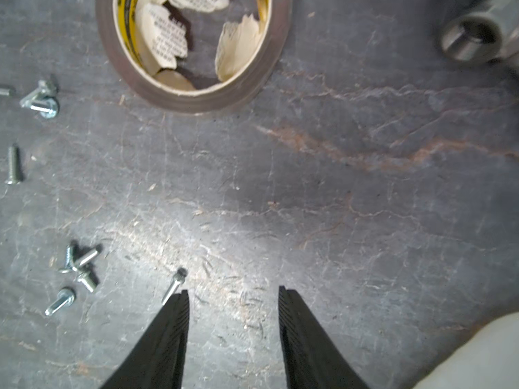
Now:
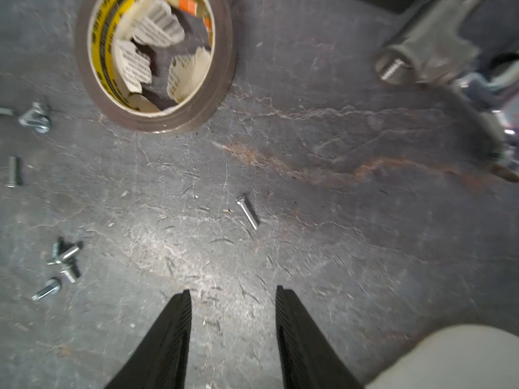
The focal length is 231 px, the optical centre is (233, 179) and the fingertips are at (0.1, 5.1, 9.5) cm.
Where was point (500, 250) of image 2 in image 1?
out of view
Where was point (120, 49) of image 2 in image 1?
[151, 16]
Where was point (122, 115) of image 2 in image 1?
[156, 93]
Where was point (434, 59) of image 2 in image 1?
[518, 29]
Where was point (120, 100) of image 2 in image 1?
[151, 76]
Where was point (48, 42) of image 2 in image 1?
[53, 8]
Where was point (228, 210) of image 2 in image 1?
[274, 202]
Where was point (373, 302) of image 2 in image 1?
[428, 294]
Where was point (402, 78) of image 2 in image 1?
[474, 53]
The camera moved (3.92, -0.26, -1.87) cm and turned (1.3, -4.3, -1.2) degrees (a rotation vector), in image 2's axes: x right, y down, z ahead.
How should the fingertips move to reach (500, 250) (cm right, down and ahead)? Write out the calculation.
Match in image 1: out of view, so can't triangulate
Depth: about 13.9 cm
Right of the camera: about 16.2 cm
Down from the camera: about 4.0 cm
Offset = (right, down, depth) - fingertips = (16.2, 4.0, 13.9) - (0.1, 5.1, 9.5) = (16.1, -1.1, 4.4) cm
Would closing now pinch that exact spot? no
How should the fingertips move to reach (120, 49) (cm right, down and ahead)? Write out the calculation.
Match in image 1: (151, 16)
Lens distortion: small
With the camera's turn undone = (151, 16) rotated by (-1.3, 4.3, 1.2) degrees = (174, 26)
Shift in x = 174 - 120 = 54 px
Pixels from centre = 174 - 233 = -59 px
Depth = (focal length * move right - pixels from centre * move ahead) / shift = (231 * 3.92 - (-59) * (-1.87)) / 54 = (905.52 - 110.33) / 54 = 795.19 / 54 = 14.7 cm
Right of the camera: about -7.2 cm
Down from the camera: about -7.7 cm
Offset = (right, down, depth) - fingertips = (-7.2, -7.7, 14.7) - (0.1, 5.1, 9.5) = (-7.3, -12.8, 5.2) cm
Would closing now pinch that exact spot? no
